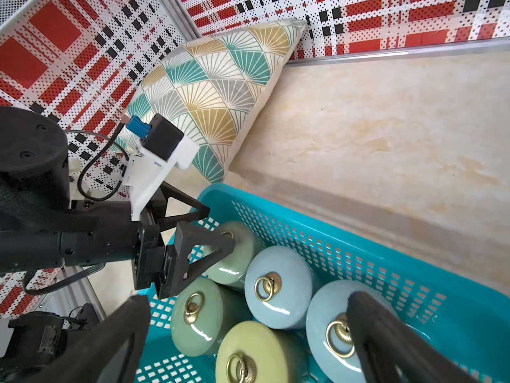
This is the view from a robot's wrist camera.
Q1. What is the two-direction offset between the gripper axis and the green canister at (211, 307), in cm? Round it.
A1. left: 4, down: 15

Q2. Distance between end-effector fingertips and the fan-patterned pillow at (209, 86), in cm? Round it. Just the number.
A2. 42

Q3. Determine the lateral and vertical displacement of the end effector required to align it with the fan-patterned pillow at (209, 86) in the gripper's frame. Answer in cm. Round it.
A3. left: 8, up: 7

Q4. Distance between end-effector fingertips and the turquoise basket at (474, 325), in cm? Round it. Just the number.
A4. 20

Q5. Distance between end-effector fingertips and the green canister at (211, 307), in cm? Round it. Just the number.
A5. 19

